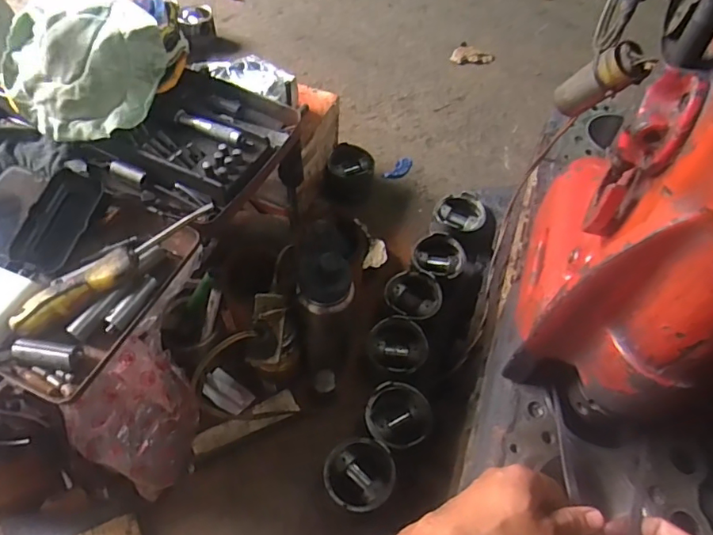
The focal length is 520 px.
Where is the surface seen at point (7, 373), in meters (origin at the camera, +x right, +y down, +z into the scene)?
(-0.305, 0.092, 0.454)

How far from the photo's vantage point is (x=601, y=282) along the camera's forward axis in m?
0.367

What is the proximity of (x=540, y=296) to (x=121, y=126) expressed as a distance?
1.533ft

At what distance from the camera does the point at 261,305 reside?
71.5 cm

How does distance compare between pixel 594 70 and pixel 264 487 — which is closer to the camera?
pixel 594 70

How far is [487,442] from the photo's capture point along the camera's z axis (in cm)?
50.3

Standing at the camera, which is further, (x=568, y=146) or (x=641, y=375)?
(x=568, y=146)

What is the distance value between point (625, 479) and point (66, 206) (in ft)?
1.991

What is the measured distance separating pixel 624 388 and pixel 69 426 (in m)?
0.631

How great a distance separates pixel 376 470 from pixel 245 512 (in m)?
0.200

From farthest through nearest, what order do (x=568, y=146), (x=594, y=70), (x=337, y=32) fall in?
1. (x=337, y=32)
2. (x=568, y=146)
3. (x=594, y=70)

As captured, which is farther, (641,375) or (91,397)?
(91,397)

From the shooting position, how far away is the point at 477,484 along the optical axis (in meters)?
0.397

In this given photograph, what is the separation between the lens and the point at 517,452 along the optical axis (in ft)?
1.569

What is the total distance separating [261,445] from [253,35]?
110.8 centimetres

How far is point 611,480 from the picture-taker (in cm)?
48.2

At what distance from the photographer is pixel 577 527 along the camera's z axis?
38.7 cm

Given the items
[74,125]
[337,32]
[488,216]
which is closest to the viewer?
[74,125]

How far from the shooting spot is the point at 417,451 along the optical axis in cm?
68.8

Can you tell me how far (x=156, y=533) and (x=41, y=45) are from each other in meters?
0.617

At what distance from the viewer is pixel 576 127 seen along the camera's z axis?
76.5 cm

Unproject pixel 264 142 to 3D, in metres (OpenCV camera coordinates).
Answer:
(-0.105, -0.144, 0.596)

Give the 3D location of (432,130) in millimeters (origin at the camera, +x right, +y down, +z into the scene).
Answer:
(181, -327, 1245)
